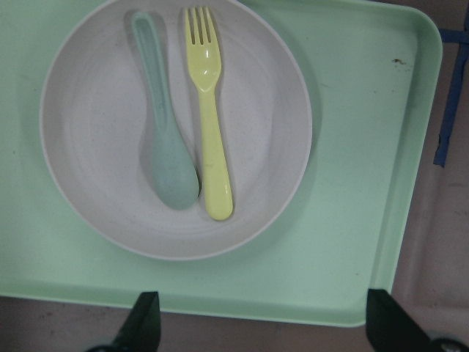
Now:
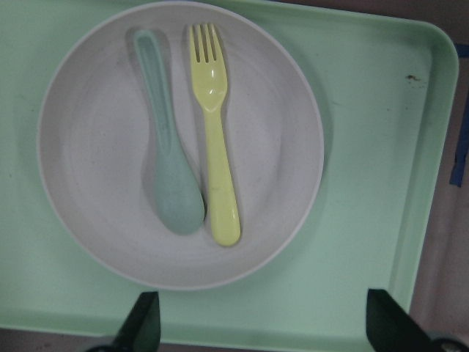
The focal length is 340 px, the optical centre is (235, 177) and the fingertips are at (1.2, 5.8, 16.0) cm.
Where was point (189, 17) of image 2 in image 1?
[185, 0]
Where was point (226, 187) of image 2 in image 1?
[219, 164]
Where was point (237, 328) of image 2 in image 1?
[231, 298]
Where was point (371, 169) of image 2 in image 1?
[358, 149]
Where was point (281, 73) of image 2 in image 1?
[272, 55]
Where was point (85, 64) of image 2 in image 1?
[85, 45]
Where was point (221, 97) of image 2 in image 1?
[215, 78]
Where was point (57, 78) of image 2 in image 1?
[59, 57]
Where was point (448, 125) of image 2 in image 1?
[431, 107]
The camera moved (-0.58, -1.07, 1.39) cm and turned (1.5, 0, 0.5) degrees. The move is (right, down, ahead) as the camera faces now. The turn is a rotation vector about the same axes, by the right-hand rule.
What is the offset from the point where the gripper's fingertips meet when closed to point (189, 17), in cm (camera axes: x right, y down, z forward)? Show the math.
Match in image 1: (185, 0)
Lens distortion: small
Without the rotation = (185, 0) rotated by (-1.5, 0, -0.5) degrees = (184, 12)
Parallax in x = 184 − 189 = -5 px, too small to triangulate
Depth by eye ≈ 22.9 cm
Right of the camera = (x − centre x) × depth / focal length = (189 − 235) × 22.9 / 340 = -3.1 cm
Down from the camera = (y − centre y) × depth / focal length = (17 − 177) × 22.9 / 340 = -10.8 cm
From the fingertips = (right, down, depth) − fingertips = (-3.1, -10.8, 22.9) − (1.2, 5.8, 16.0) = (-4.3, -16.6, 6.9) cm
Would closing now pinch that exact spot? no
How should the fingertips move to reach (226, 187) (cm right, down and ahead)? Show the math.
Match in image 1: (219, 164)
Lens distortion: small
Without the rotation = (219, 164) rotated by (-1.5, 0, -0.5) degrees = (219, 173)
Parallax in y = 173 − 187 = -14 px
Pixels from centre = 173 − 177 = -4 px
Depth = (focal length × move down − pixels from centre × move ahead) / parallax = (340 × (-1.07) − (-4) × 1.39) / (-14) = (-363.8 − (-5.56)) / (-14) = -358.24 / (-14) = 25.6 cm
Right of the camera = (x − centre x) × depth / focal length = (226 − 235) × 25.6 / 340 = -0.7 cm
Down from the camera = (y − centre y) × depth / focal length = (187 − 177) × 25.6 / 340 = 0.8 cm
From the fingertips = (right, down, depth) − fingertips = (-0.7, 0.8, 25.6) − (1.2, 5.8, 16.0) = (-1.9, -5.0, 9.6) cm
Would closing now pinch that exact spot? no
